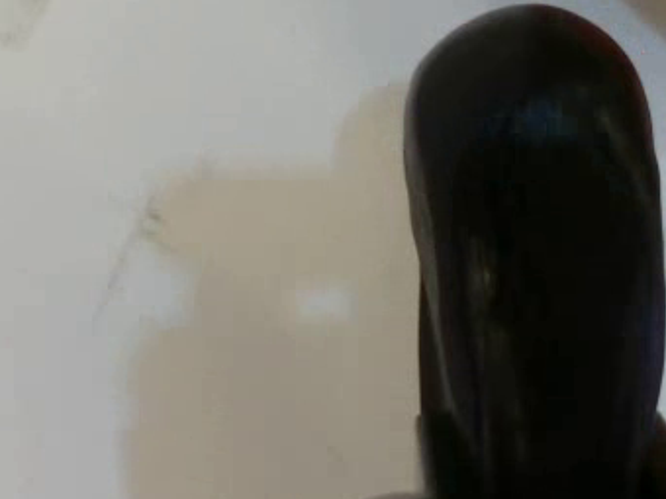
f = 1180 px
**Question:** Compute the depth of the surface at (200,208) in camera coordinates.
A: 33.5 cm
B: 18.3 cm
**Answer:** A

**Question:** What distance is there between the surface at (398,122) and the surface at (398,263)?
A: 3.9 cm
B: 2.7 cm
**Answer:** A

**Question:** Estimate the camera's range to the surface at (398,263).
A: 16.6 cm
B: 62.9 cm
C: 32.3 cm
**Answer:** C

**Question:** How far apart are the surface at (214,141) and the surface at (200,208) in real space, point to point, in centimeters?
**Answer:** 1.9 cm

